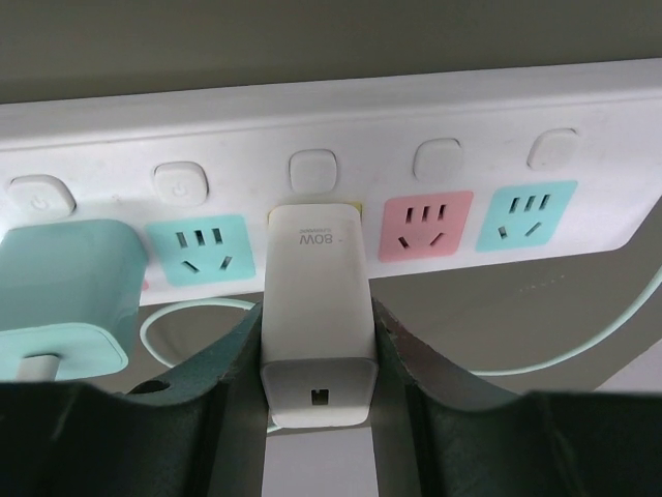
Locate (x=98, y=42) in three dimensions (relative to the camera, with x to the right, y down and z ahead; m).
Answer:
(-0.071, -0.064, 0.123)

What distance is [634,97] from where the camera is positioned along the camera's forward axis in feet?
0.457

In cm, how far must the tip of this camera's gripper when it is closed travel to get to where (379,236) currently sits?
3.8

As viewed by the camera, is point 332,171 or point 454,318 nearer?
point 332,171

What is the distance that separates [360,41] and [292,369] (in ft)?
0.349

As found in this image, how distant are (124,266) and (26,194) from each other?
0.038 metres

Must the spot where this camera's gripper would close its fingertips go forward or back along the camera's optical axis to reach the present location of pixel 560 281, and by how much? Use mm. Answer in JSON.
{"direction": "forward", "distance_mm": 101}

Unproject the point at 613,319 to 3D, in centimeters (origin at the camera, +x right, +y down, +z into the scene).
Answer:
(21.0, 5.0, 29.7)

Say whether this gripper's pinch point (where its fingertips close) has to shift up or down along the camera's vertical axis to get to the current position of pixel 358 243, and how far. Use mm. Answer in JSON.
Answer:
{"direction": "up", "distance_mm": 23}

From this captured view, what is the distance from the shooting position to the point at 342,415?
5.31 inches

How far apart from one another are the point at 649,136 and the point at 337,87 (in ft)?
0.389

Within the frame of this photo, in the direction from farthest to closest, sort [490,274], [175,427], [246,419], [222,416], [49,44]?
[490,274] > [49,44] > [246,419] > [222,416] > [175,427]

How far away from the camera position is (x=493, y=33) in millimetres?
137

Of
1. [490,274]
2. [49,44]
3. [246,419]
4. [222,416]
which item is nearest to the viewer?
[222,416]

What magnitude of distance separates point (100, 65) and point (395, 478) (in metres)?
0.144

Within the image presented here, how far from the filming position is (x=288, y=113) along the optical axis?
129mm

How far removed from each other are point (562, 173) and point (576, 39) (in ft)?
0.154

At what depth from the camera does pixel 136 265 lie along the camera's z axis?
0.146 m

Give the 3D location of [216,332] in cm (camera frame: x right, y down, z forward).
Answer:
(-6.8, 4.8, 24.0)

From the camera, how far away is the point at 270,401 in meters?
0.126

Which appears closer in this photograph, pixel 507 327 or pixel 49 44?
pixel 49 44

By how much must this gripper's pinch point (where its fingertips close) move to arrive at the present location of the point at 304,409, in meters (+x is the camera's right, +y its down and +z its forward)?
(-0.005, 0.031, -0.019)

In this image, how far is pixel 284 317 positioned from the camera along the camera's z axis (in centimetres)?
12.1

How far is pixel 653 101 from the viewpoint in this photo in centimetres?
14.0

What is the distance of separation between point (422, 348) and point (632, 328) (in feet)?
1.000

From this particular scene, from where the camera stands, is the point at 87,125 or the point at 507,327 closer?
the point at 87,125

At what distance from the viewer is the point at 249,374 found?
94 mm
